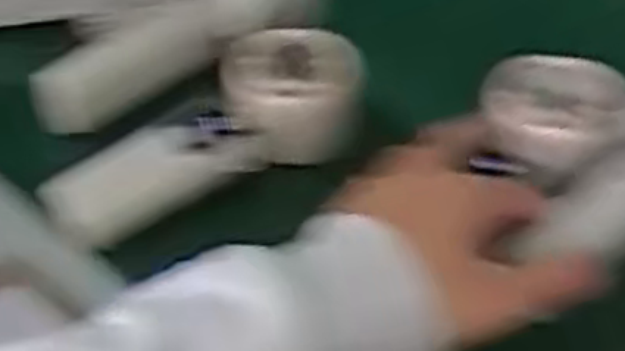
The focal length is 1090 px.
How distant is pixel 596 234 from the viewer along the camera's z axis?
0.539m

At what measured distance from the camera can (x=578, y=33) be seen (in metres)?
0.720

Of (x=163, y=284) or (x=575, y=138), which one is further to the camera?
(x=575, y=138)

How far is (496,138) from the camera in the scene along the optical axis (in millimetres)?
569

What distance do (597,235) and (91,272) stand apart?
0.812ft

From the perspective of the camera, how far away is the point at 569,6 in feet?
2.392

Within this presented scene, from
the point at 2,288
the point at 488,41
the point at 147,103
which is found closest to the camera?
the point at 2,288

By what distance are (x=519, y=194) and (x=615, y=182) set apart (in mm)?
53

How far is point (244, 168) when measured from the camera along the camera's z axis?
1.890 ft

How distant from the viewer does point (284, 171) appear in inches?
23.39

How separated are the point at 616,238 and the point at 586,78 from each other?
0.286 feet

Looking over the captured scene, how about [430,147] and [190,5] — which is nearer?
[430,147]

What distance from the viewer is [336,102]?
0.570 meters

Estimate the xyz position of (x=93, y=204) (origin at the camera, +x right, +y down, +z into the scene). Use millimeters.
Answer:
(-116, 16, 570)

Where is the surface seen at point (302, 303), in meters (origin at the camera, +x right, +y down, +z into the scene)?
(-0.004, 0.051, 0.438)

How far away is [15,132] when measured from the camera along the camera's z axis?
28.59 inches

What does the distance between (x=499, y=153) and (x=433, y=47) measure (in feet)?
0.583

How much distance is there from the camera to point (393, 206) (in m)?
0.510

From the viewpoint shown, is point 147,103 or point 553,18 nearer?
point 147,103

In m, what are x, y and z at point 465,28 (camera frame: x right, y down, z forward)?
(0.100, -0.097, 0.730)

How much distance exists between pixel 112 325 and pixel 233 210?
0.150m

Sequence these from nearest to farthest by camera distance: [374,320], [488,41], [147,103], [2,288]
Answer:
[374,320], [2,288], [147,103], [488,41]

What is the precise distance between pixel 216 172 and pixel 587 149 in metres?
0.188
